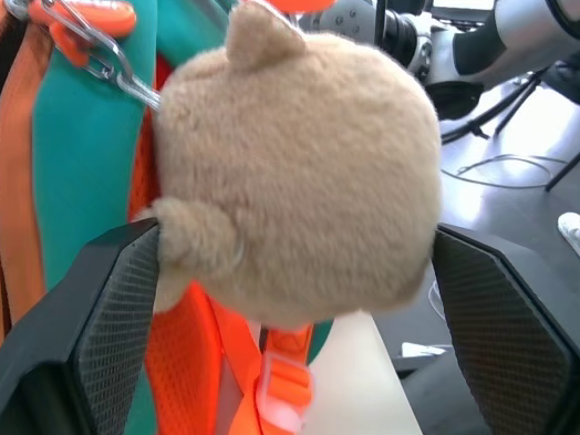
camera to the spot at pixel 142,149 distance pls
Report lengths in centimetres. Leave out the unit.
Answer:
10.4
Point to the plush. If it isn't there, say "NOT_FOUND".
Answer:
300,172
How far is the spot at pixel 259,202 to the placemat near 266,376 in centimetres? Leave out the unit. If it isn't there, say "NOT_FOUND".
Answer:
NOT_FOUND
